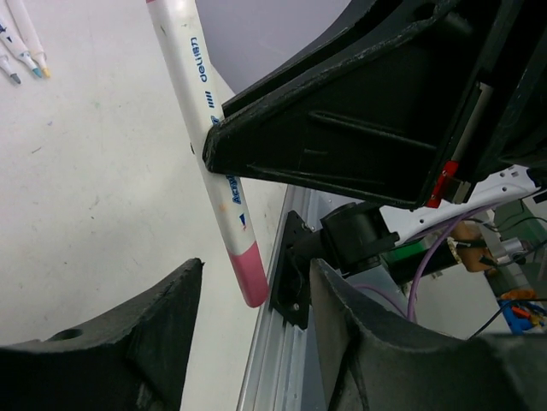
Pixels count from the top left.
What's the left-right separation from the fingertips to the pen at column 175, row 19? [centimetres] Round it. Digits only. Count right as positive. -2
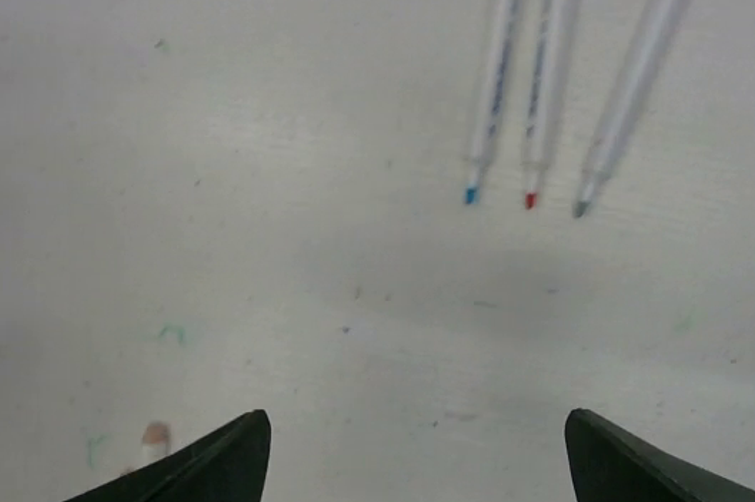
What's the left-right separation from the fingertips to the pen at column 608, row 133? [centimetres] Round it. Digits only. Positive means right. 8
